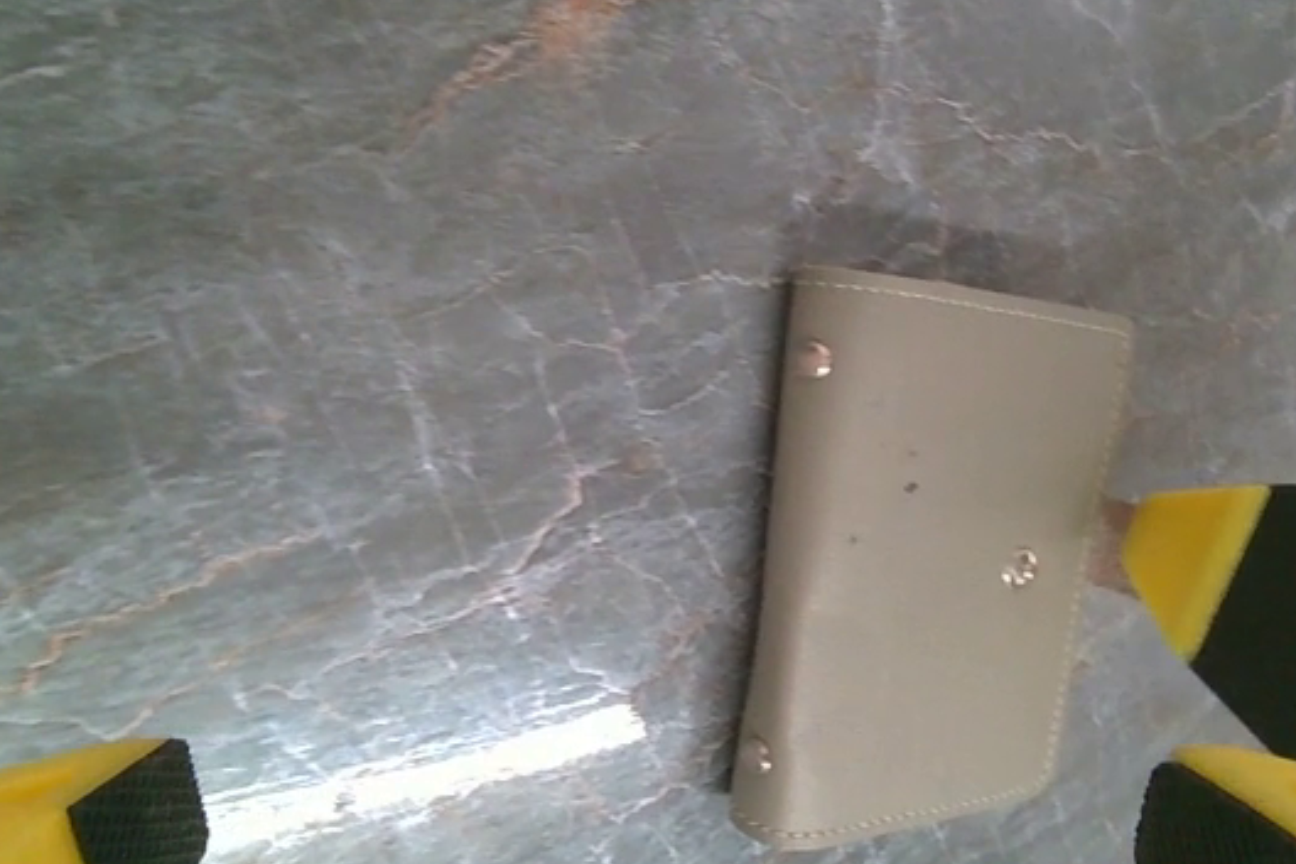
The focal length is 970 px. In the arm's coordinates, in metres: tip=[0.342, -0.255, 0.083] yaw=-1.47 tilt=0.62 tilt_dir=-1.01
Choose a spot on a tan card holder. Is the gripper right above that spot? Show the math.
Tan card holder: at (946, 411)
Going straight down, the gripper lands at: (436, 587)
Gap right in the picture: about 0.089 m
Gap up in the picture: about 0.022 m
Picture right, in the arm's axes = (cos(yaw), sin(yaw)) = (cos(-1.47), sin(-1.47)) = (0.101, -0.995)
Picture up, in the arm's axes = (-sin(yaw), cos(yaw)) = (0.995, 0.101)
Move = gap right * picture right + gap up * picture up = 0.089 * (0.101, -0.995) + 0.022 * (0.995, 0.101) = (0.031, -0.086) m
Goal = tip + move = (0.342, -0.255) + (0.031, -0.086) = (0.373, -0.341) m
Distance to move = sqrt(0.031^2 + (-0.086)^2) = 0.091 m
Lined up (within 0.02 m)? 0.091 >= 0.02, so no
